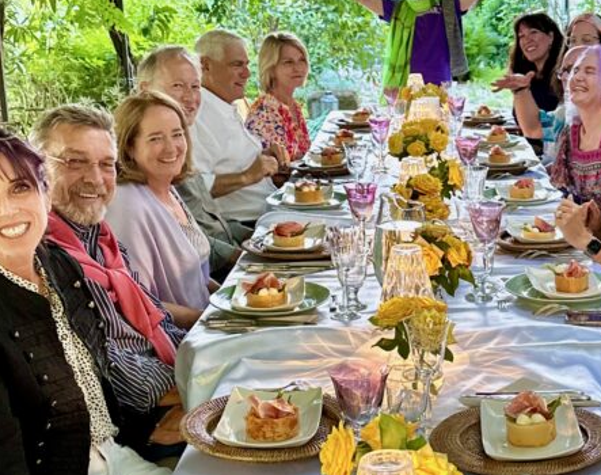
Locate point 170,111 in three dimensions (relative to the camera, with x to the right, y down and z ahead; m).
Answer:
(-0.37, -0.36, 2.74)

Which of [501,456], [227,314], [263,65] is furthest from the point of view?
[263,65]

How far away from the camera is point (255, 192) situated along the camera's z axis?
12.9 ft

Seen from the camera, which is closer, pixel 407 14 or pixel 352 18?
pixel 407 14

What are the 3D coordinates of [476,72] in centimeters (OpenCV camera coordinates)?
(241, -225, 1261)

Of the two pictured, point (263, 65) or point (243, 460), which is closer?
point (243, 460)

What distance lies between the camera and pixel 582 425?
152 cm

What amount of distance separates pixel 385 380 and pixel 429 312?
5.9 inches

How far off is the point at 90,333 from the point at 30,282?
0.21 m

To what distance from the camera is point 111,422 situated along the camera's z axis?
1.98 metres

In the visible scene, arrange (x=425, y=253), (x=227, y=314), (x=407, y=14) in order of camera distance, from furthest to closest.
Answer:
(x=407, y=14) > (x=227, y=314) > (x=425, y=253)

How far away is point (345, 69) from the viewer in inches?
357

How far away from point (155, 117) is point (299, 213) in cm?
65

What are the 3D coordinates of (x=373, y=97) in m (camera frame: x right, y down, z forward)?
(0.70, -1.35, 8.93)

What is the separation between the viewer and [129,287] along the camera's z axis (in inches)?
88.8

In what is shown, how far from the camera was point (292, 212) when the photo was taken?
315cm

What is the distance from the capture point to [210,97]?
3916mm

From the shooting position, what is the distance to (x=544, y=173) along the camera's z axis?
141 inches

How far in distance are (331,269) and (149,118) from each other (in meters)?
0.70

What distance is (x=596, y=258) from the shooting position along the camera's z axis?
2.54 meters

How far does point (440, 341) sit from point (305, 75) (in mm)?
3136

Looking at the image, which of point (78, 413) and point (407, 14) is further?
point (407, 14)

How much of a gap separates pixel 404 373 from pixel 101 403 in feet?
2.19
